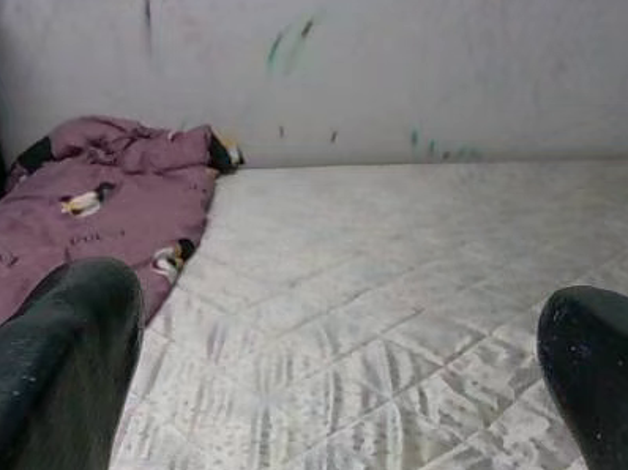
- measured depth of the surface at <85, 125>: 1458 millimeters
- the surface at <95, 166>–the surface at <85, 290> distance: 1374 millimeters
- greater camera distance (the surface at <445, 256>, the surface at <85, 290>): The surface at <445, 256>
- lens-to-surface at <573, 226> distance: 1142 millimeters
- more remote of the surface at <373, 254> and the surface at <256, 149>: The surface at <256, 149>
- the surface at <95, 166> camera distance: 1380 millimeters
